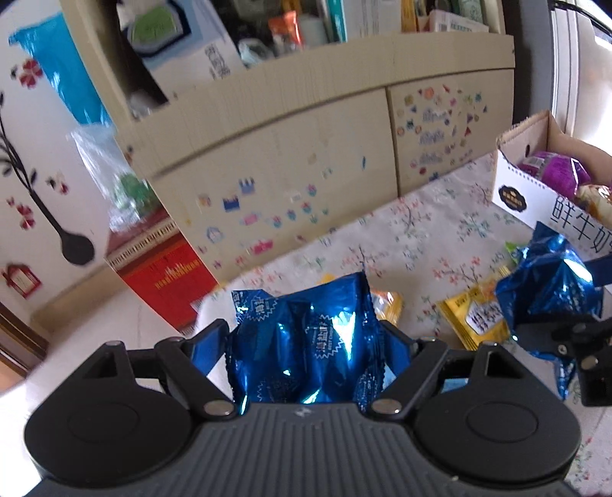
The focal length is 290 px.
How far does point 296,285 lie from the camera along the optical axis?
30.7 cm

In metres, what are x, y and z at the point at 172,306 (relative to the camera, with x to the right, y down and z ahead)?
(-0.288, 0.107, 0.582)

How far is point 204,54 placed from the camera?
20.9cm

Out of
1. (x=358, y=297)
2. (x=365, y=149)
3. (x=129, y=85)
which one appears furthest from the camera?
(x=365, y=149)

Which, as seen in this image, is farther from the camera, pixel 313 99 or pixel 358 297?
pixel 313 99

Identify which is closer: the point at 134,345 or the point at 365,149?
the point at 365,149

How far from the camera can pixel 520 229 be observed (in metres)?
0.260

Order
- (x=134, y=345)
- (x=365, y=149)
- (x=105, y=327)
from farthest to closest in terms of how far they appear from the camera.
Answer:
1. (x=105, y=327)
2. (x=134, y=345)
3. (x=365, y=149)

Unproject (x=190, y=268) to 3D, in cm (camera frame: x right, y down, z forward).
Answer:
(-22.5, 2.2, 54.6)

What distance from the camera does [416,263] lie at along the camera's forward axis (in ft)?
0.918

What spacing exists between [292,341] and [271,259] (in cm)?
24.7

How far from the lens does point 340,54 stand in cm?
22.8

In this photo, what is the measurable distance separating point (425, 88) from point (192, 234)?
12.83 inches

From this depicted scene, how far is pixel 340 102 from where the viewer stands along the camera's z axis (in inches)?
10.32

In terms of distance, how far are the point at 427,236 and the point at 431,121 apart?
152 millimetres

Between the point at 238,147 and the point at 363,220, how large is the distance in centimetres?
17.5

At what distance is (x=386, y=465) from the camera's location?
1.67 inches

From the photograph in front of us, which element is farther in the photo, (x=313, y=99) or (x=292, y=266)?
(x=292, y=266)

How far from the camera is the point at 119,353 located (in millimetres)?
76

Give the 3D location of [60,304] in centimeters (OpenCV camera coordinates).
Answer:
(-90.2, 17.5, 77.0)

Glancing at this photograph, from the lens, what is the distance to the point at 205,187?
27.5 centimetres

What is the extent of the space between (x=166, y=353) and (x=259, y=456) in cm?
5.3

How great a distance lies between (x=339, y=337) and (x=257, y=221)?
0.228m
